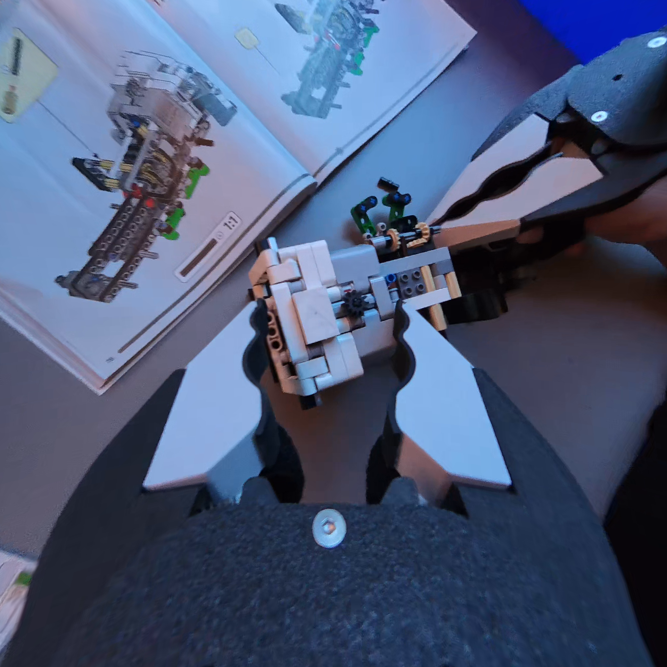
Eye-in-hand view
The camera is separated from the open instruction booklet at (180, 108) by 16.5 centimetres.
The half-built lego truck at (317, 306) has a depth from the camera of 13.0 centimetres.
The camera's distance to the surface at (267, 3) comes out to 19.6 centimetres.
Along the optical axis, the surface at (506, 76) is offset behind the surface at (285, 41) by 4.8 centimetres.
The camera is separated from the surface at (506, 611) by 4.1 centimetres.
